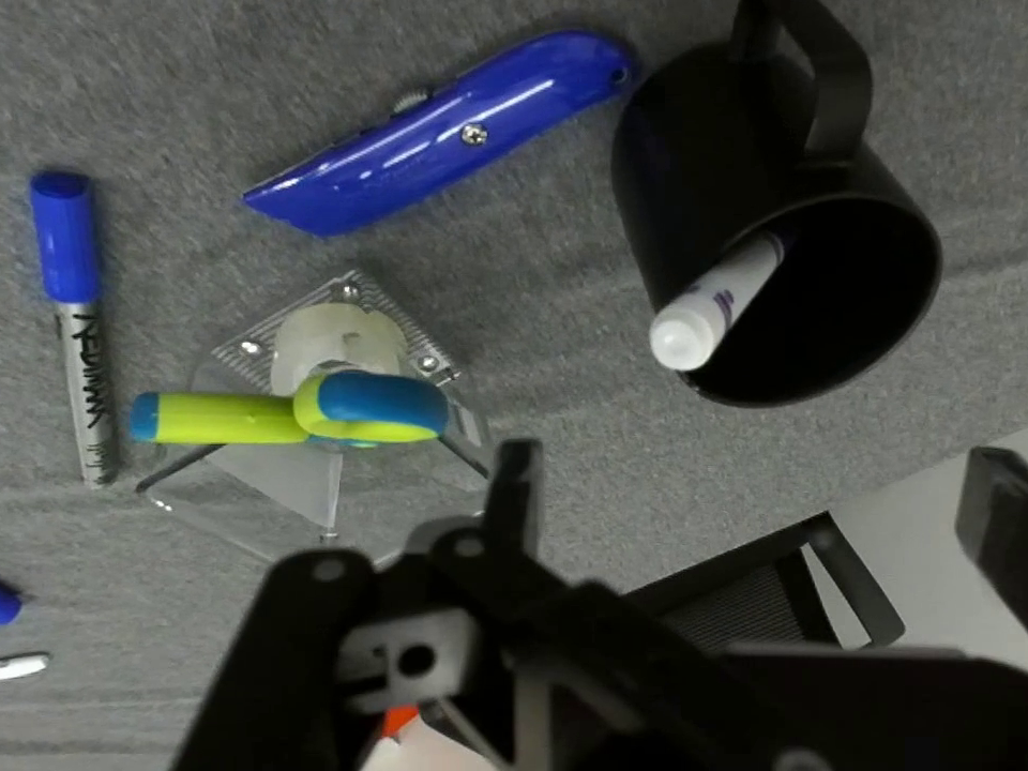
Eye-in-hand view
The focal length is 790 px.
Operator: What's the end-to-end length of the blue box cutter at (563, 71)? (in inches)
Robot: Approximately 5.3 in.
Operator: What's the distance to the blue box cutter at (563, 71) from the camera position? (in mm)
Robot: Approximately 265 mm.
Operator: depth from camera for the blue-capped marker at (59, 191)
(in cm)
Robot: Approximately 26.1 cm.
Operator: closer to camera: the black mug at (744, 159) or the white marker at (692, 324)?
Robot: The white marker.
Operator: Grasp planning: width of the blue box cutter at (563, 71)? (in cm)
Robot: Approximately 2.9 cm.
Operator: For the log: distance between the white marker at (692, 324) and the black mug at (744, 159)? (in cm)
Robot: Approximately 6.9 cm.
